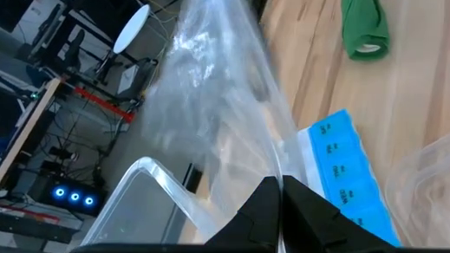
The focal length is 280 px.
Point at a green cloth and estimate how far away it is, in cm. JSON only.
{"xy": [365, 22], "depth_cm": 32.7}
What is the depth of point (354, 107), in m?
0.331
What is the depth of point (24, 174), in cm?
282.3
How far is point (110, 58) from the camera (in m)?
4.379
